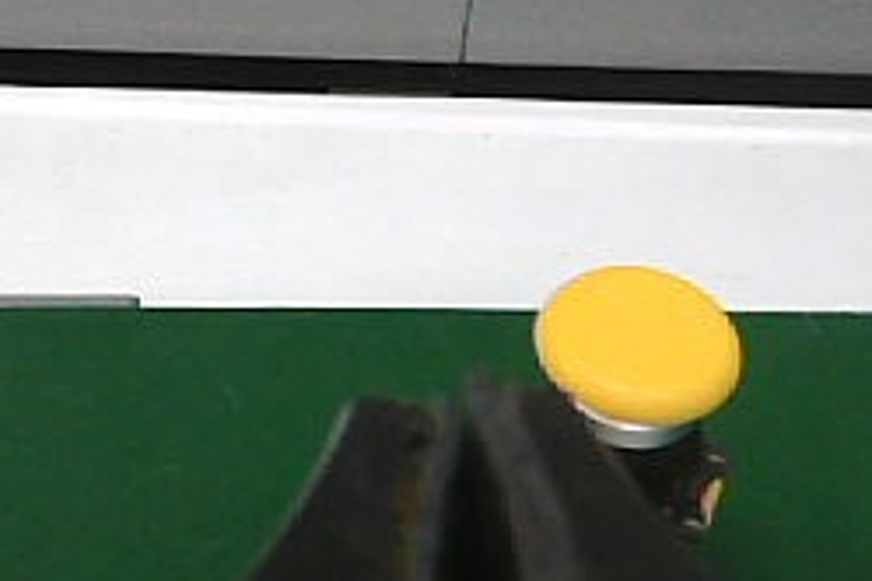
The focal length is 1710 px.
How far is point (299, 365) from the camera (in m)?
0.40
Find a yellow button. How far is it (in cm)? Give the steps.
Pixel: (635, 344)
Edges: (537, 346), (737, 346)
Size in the image = 737 - 537 = 200 px
Real size: about 3.6 cm
Distance from the camera = focal length * real size / size in the image = 1710 * 3.6 / 200 = 30.8 cm
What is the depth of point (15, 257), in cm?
52.6
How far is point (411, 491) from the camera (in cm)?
10.3
